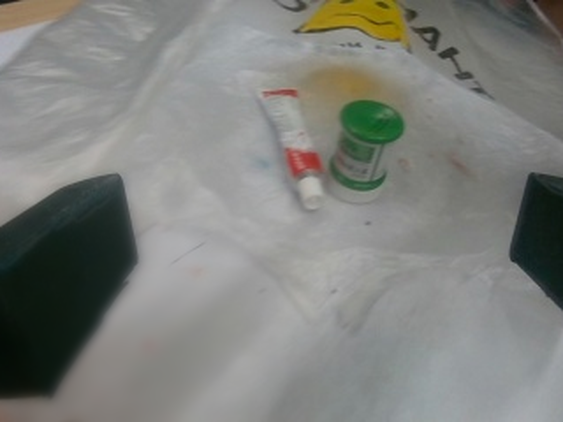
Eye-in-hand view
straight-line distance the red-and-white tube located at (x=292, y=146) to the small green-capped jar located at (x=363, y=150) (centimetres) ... 5.7
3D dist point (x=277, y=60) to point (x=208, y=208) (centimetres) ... 18.8
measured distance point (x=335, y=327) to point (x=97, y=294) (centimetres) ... 14.3
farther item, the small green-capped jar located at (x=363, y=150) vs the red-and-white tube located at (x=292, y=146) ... red-and-white tube
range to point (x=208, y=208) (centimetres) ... 23.6
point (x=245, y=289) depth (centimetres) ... 20.4
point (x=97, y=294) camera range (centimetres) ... 7.3
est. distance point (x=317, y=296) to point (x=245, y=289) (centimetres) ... 3.9
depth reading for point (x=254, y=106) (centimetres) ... 30.7
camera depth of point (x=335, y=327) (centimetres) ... 19.4
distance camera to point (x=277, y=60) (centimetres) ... 35.7
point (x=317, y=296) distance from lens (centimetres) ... 20.4
